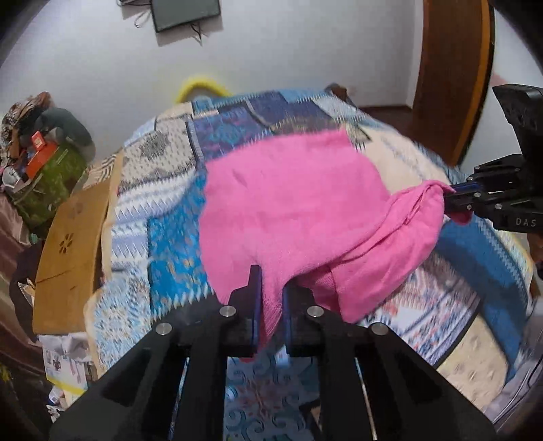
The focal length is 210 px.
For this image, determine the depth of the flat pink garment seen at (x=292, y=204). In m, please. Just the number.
0.246

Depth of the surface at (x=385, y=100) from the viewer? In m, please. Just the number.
1.698

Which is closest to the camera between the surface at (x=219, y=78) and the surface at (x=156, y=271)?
surface at (x=156, y=271)

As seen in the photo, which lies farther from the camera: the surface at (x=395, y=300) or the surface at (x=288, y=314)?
surface at (x=395, y=300)

